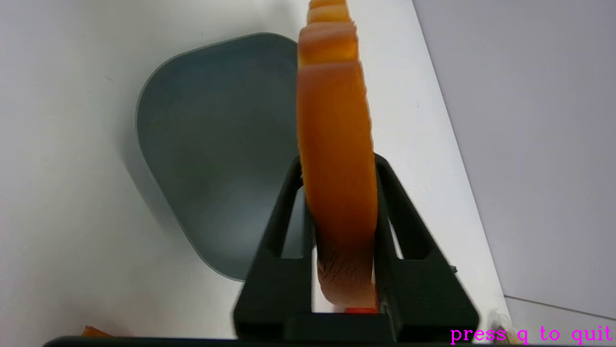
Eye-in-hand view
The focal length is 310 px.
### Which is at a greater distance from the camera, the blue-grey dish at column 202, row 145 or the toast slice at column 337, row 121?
The blue-grey dish lies farther out.

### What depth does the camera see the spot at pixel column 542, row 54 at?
The depth is 286 mm.

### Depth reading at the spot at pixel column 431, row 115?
353 mm from the camera.

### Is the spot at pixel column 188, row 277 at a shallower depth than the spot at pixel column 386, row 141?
Yes

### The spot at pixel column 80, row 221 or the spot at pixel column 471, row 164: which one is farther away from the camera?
That would be the spot at pixel column 471, row 164.

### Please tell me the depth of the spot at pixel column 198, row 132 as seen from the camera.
Depth: 178 mm.

